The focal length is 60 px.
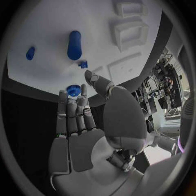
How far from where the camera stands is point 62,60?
0.084 metres

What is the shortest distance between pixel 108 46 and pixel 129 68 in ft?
0.382

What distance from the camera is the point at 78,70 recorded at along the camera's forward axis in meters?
0.140

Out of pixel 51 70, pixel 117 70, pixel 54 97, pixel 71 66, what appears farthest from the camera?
pixel 54 97

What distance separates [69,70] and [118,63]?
0.136 m

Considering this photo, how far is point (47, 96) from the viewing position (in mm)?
193

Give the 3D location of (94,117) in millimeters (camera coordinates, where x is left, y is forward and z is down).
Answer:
(41, 1361, 404)

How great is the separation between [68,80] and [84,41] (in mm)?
114

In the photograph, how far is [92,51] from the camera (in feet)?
0.331

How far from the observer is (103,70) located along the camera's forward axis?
16.3 centimetres

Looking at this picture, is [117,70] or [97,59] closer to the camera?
[97,59]

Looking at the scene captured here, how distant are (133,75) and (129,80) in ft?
0.182

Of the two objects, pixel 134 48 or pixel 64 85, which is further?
pixel 64 85

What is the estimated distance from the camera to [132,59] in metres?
0.127

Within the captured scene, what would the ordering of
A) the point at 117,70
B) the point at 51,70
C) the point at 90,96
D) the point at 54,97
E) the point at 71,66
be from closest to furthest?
the point at 51,70 → the point at 71,66 → the point at 117,70 → the point at 54,97 → the point at 90,96

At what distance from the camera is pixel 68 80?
159 mm

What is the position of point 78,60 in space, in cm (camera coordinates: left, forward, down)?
(4.1, 11.2, -6.9)

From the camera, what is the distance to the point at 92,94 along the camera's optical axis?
331 mm

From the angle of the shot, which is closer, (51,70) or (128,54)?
(51,70)

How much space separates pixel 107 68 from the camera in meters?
0.158

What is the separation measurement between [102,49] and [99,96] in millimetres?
319

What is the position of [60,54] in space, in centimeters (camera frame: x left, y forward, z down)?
(6.4, 7.4, -6.2)

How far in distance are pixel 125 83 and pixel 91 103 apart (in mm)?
358
